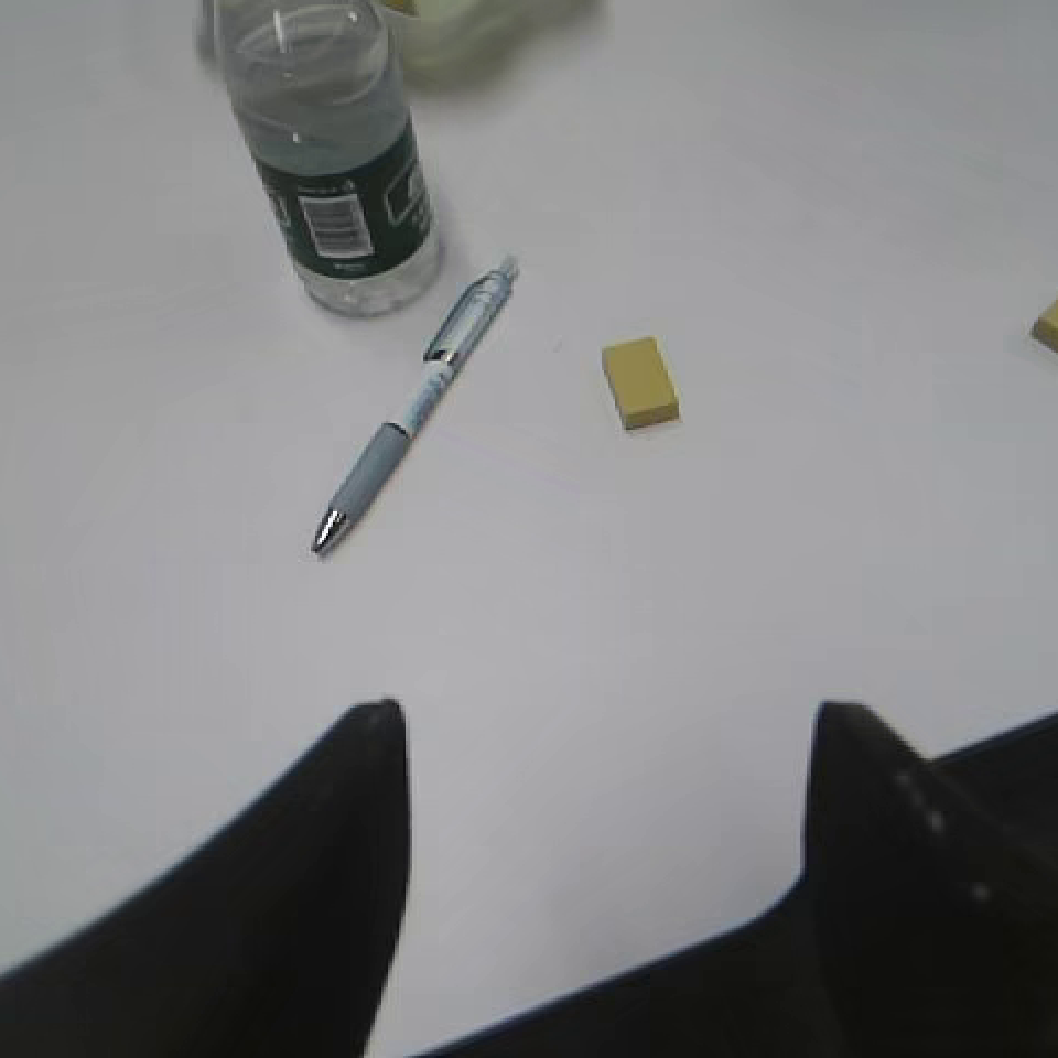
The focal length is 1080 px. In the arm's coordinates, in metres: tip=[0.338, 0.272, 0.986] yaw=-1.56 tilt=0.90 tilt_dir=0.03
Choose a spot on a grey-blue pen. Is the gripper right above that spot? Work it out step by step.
Grey-blue pen: pixel (483, 298)
Going straight down, the gripper lands at: (603, 994)
Offset right in the image ~ -0.048 m
Offset up in the image ~ 0.254 m
Image right, in the arm's axes = (cos(yaw), sin(yaw)) = (cos(-1.56), sin(-1.56)) = (0.011, -1.000)
Image up, in the arm's axes = (-sin(yaw), cos(yaw)) = (1.000, 0.011)
Move = offset right * image right + offset up * image up = -0.048 * (0.011, -1.000) + 0.254 * (1.000, 0.011) = (0.253, 0.051) m
Target = tip + move = (0.338, 0.272) + (0.253, 0.051) = (0.591, 0.323) m
Distance to move = sqrt(0.253**2 + 0.051**2) = 0.258 m
Lined up (within 0.02 m)? 0.258 >= 0.02, so no
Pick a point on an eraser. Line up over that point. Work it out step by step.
Eraser: pixel (635, 373)
Going straight down, the gripper lands at: (603, 994)
Offset right in the image ~ 0.012 m
Offset up in the image ~ 0.210 m
Image right, in the arm's axes = (cos(yaw), sin(yaw)) = (cos(-1.56), sin(-1.56)) = (0.011, -1.000)
Image up, in the arm's axes = (-sin(yaw), cos(yaw)) = (1.000, 0.011)
Move = offset right * image right + offset up * image up = 0.012 * (0.011, -1.000) + 0.210 * (1.000, 0.011) = (0.210, -0.010) m
Target = tip + move = (0.338, 0.272) + (0.210, -0.010) = (0.548, 0.262) m
Distance to move = sqrt(0.210**2 + (-0.010)**2) = 0.210 m
Lined up to begin with (within 0.02 m)? 0.210 >= 0.02, so no
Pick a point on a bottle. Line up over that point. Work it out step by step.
Bottle: pixel (307, 67)
Going straight down, the gripper lands at: (603, 994)
Offset right in the image ~ -0.095 m
Offset up in the image ~ 0.261 m
Image right, in the arm's axes = (cos(yaw), sin(yaw)) = (cos(-1.56), sin(-1.56)) = (0.011, -1.000)
Image up, in the arm's axes = (-sin(yaw), cos(yaw)) = (1.000, 0.011)
Move = offset right * image right + offset up * image up = -0.095 * (0.011, -1.000) + 0.261 * (1.000, 0.011) = (0.260, 0.098) m
Target = tip + move = (0.338, 0.272) + (0.260, 0.098) = (0.598, 0.370) m
Distance to move = sqrt(0.260**2 + 0.098**2) = 0.278 m
Lined up to begin with (within 0.02 m)? 0.278 >= 0.02, so no
